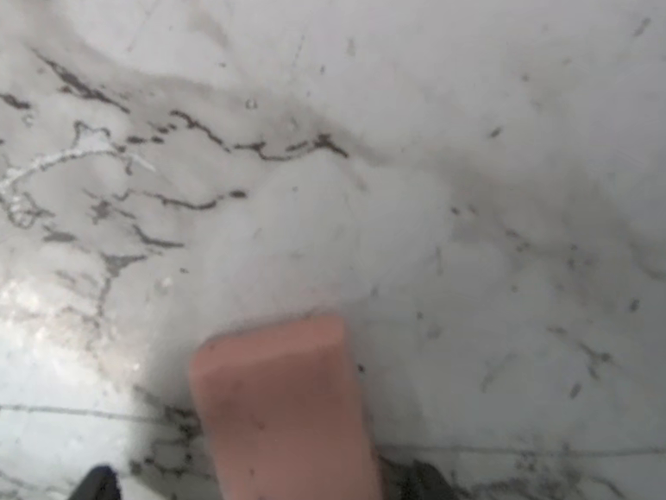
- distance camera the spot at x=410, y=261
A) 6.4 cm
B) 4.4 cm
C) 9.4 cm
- C
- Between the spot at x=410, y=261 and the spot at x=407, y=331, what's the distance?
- 1.1 cm
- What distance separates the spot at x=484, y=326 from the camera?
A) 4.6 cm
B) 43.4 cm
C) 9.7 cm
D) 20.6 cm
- C
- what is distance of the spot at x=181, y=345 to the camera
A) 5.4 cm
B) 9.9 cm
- B
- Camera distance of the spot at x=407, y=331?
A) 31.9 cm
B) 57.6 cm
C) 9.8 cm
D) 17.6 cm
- C
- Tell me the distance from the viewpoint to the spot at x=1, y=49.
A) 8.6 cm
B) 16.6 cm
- A
